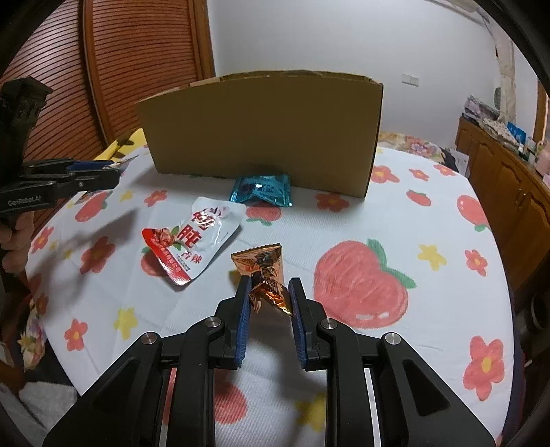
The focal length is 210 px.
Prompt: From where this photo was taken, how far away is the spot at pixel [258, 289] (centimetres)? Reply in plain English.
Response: The spot at pixel [258, 289] lies at roughly 10.7 cm from the camera.

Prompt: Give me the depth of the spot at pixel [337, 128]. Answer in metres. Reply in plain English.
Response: Seen from the camera, the spot at pixel [337, 128] lies at a depth of 0.168 m.

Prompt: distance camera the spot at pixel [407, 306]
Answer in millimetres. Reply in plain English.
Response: From the viewpoint of this photo, the spot at pixel [407, 306] is 120 mm away.

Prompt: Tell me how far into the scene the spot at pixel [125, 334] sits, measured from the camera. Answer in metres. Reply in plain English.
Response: The range from the camera to the spot at pixel [125, 334] is 0.115 m.

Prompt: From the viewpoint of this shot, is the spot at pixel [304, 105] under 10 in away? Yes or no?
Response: yes

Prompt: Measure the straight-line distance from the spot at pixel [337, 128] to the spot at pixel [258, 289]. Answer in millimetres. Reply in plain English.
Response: The spot at pixel [258, 289] lies at a distance from the spot at pixel [337, 128] of about 151 mm.

